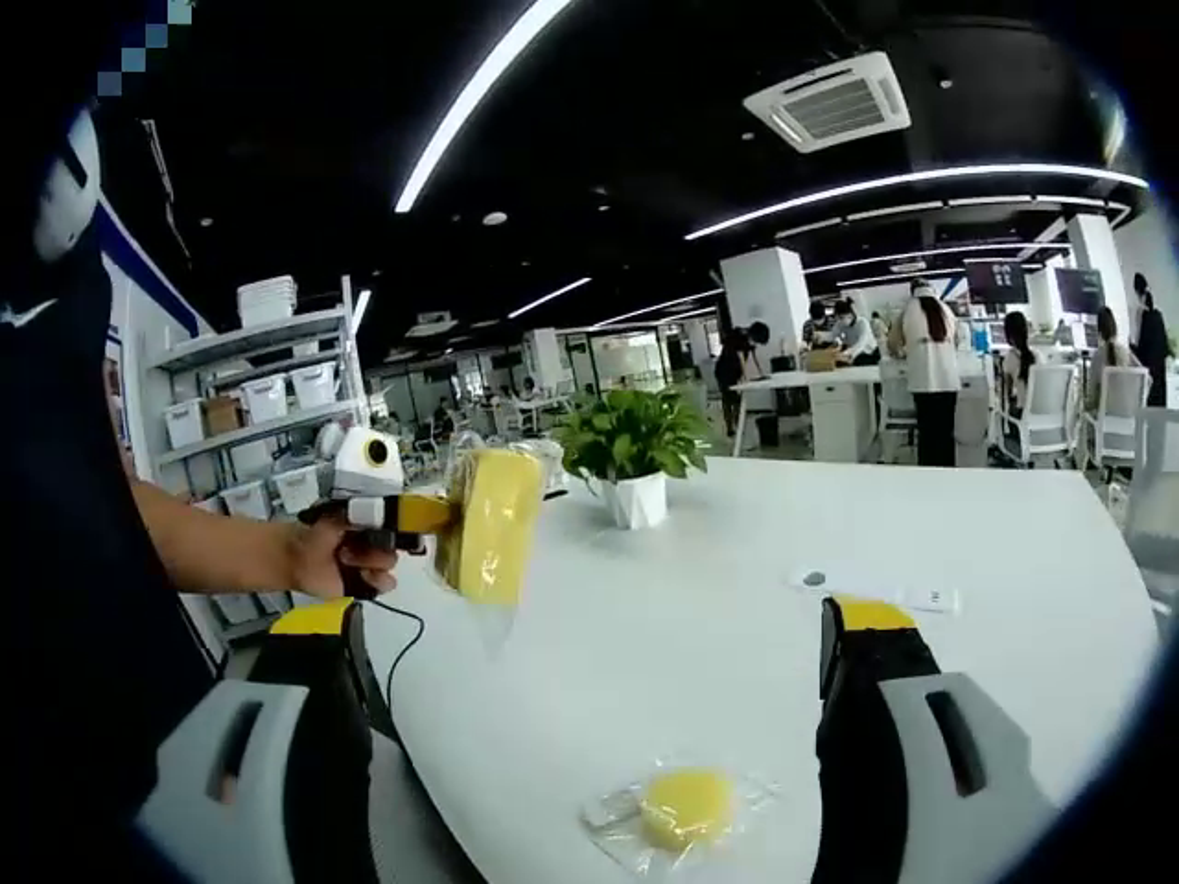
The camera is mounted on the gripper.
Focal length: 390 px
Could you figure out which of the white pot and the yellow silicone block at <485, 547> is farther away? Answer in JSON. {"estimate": "white pot"}
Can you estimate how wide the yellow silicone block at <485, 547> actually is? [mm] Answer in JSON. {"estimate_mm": 41}
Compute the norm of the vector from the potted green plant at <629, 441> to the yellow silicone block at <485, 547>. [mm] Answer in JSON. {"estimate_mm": 592}
